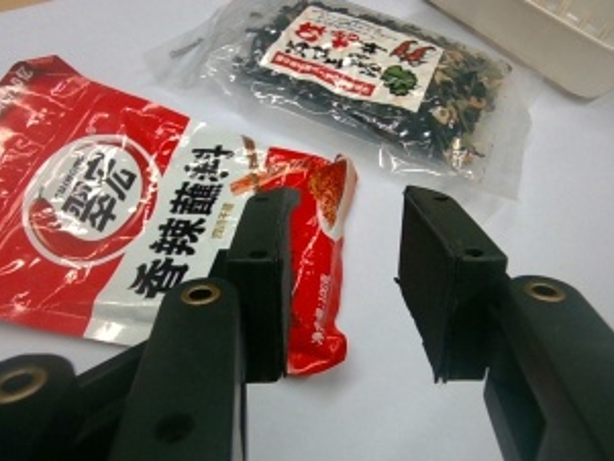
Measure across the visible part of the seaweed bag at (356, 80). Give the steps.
Real size ≈ 27.2 cm
Edges: (205, 22), (523, 144)
Apparent size = sqrt((523 - 205)^2 + (144 - 22)^2) = 341 px
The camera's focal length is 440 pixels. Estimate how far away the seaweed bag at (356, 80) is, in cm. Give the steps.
Distance = focal length * real size / apparent size = 440 * 27.2 / 341 = 35.1 cm
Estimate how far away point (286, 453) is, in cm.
19.0
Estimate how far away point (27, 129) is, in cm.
24.4
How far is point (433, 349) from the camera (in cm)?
9.0
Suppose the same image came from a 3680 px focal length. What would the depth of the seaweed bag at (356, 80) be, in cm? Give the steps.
Distance = focal length * real size / apparent size = 3680 * 27.2 / 341 = 293.5 cm
